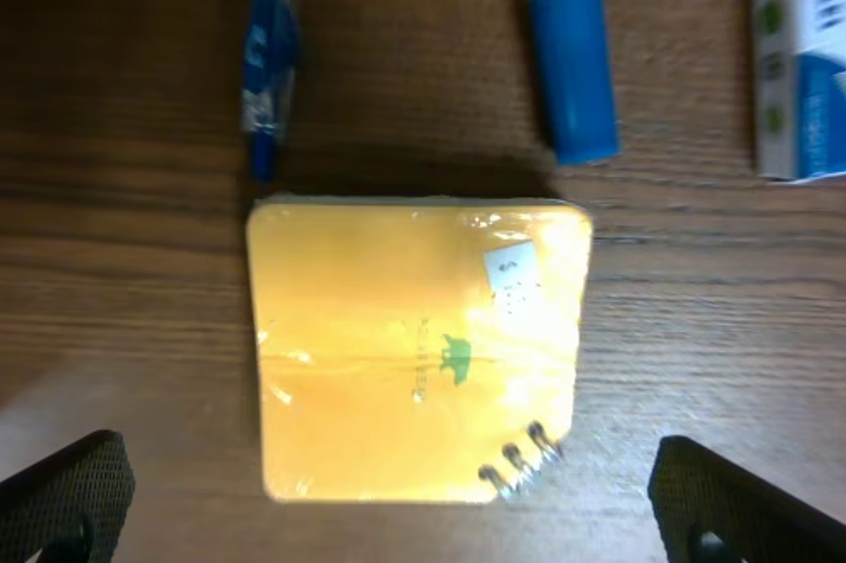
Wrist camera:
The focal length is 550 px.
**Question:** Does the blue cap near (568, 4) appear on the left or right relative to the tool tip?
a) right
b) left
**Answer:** a)

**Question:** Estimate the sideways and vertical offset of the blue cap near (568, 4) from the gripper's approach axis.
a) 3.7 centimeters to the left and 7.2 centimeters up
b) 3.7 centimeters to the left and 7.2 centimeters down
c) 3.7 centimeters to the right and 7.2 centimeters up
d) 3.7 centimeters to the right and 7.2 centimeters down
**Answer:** c)

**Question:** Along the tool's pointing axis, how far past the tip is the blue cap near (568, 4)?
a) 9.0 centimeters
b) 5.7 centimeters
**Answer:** b)

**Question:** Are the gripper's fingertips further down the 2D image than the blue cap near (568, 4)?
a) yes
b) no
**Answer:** a)

